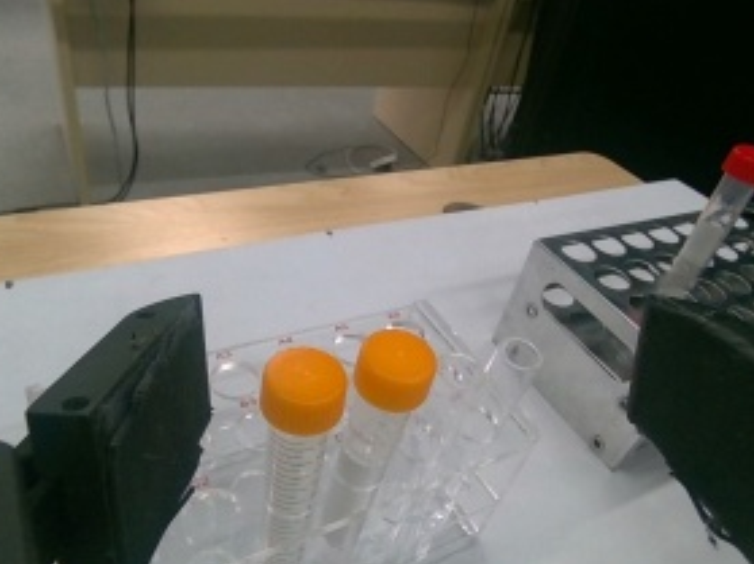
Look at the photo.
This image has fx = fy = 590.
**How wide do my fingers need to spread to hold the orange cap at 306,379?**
About 20 mm

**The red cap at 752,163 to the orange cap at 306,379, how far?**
About 258 mm

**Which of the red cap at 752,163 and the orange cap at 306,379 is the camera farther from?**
The red cap

